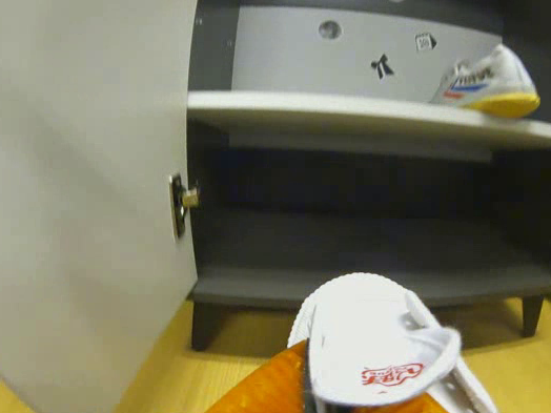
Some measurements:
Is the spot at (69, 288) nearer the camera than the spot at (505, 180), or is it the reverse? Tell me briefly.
That would be the spot at (69, 288).
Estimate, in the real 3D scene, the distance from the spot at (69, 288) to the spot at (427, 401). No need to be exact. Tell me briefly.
Roughly 17 centimetres in a straight line.
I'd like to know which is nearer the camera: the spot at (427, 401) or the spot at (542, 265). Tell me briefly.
The nearer one is the spot at (427, 401).
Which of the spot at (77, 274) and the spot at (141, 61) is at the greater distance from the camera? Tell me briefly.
The spot at (141, 61) is further away.
